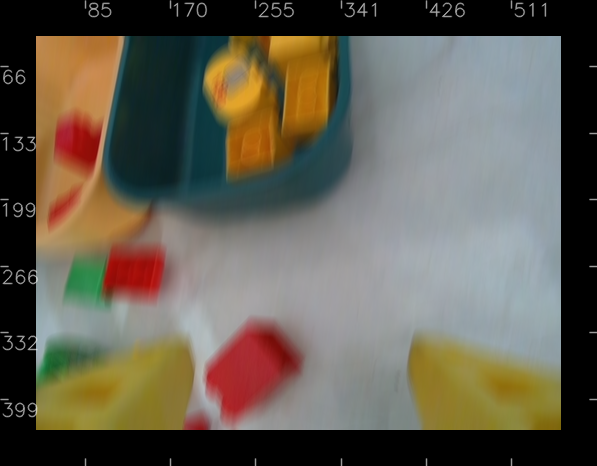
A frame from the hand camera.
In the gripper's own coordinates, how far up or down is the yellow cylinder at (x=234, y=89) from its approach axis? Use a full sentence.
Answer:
According to the wrist camera, the yellow cylinder at (x=234, y=89) sits relative to the claw's center line at 2.5 inches up.
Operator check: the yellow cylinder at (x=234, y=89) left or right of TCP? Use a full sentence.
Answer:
Relative to the gripper, the yellow cylinder at (x=234, y=89) is on the left.
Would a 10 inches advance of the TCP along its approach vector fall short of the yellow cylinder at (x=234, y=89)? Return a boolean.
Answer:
false
